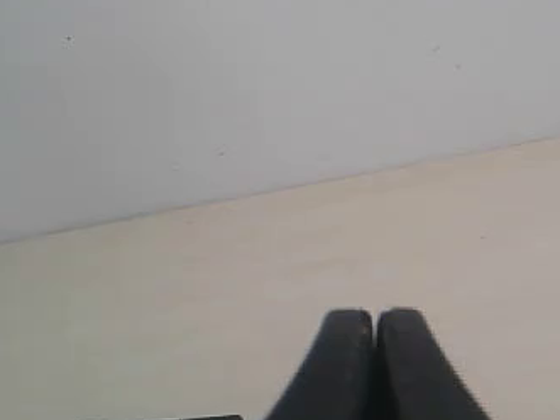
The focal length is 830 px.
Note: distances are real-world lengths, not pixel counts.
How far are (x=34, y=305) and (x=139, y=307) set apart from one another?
0.291 feet

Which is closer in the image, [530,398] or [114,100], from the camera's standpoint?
[530,398]

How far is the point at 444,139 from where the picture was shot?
0.67 meters

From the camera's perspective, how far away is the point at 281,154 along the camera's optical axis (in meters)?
0.69

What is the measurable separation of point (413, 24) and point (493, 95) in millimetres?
90

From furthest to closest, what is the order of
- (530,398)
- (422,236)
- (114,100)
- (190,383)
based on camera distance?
(114,100) → (422,236) → (190,383) → (530,398)

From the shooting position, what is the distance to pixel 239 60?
2.110 feet

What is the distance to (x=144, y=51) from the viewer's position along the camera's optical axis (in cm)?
64.3

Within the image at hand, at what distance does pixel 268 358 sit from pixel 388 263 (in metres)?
0.11

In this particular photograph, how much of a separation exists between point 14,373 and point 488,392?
303mm

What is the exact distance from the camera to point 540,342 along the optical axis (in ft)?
1.49

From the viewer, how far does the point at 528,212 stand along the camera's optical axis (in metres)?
0.58

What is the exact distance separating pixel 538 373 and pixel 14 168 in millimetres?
453

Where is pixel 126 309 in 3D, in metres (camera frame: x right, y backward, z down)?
(-0.104, -0.598, 0.067)

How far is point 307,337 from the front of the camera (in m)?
0.52

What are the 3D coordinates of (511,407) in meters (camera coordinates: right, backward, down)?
(0.116, -0.418, 0.098)

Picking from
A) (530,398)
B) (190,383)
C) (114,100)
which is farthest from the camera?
(114,100)

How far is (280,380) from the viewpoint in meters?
0.49

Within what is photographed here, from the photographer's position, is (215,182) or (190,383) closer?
(190,383)

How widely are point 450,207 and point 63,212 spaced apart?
12.74 inches

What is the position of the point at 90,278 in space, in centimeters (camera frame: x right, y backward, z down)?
(-14.0, -65.2, 5.0)

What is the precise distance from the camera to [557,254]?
52.3cm
